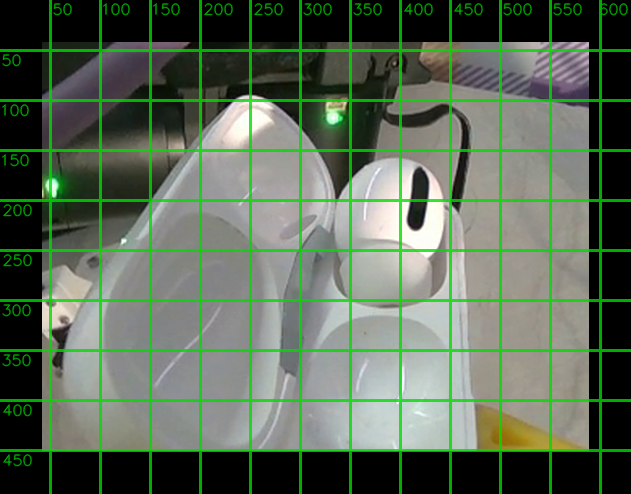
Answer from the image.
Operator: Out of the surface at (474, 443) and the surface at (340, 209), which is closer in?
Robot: the surface at (474, 443)
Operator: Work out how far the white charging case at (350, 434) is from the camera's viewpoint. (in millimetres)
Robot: 67 mm
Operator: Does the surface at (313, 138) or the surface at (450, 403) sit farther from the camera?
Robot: the surface at (313, 138)
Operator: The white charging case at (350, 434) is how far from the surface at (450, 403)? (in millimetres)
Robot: 11 mm
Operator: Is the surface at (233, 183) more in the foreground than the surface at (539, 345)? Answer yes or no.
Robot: yes
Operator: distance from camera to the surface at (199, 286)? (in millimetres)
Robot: 66 mm
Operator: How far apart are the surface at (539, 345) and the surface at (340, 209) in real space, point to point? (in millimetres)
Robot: 351 mm
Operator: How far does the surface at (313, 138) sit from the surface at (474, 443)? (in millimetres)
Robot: 146 mm
